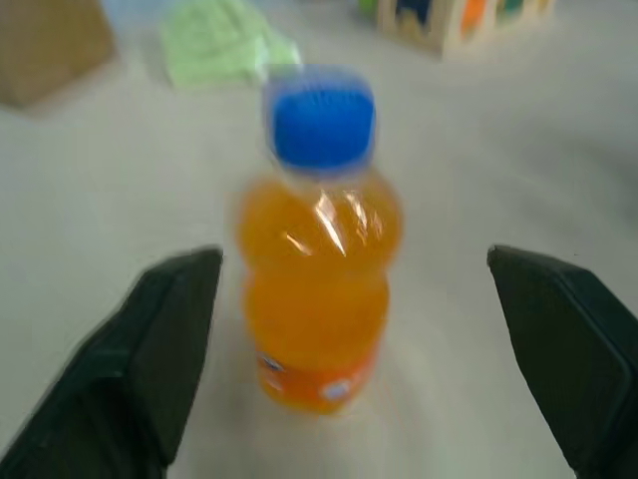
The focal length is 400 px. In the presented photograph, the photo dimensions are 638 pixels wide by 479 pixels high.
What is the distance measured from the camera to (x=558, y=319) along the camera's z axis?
0.07 m

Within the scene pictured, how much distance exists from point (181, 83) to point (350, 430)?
38.1cm

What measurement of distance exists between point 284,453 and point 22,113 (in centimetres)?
39.8

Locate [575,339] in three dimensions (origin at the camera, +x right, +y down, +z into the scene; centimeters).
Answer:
(4.4, 1.7, 6.7)

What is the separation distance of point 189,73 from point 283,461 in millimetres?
384

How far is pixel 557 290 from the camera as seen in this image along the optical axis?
0.235 feet

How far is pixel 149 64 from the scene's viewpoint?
17.73 inches

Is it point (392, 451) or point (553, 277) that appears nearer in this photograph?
point (553, 277)

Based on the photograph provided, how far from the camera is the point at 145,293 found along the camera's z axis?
70mm

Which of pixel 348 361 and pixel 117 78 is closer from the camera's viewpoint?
pixel 348 361

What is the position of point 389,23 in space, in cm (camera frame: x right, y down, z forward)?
(9.1, -28.6, 51.4)

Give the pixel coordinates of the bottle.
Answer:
[320, 249]

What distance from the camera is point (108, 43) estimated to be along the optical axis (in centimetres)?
41.3

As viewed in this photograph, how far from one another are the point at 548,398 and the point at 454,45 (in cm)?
48.0

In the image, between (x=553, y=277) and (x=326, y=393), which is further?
(x=326, y=393)

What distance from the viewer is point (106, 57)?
1.366 feet

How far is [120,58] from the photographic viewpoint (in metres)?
0.46

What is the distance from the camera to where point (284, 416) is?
17.7cm
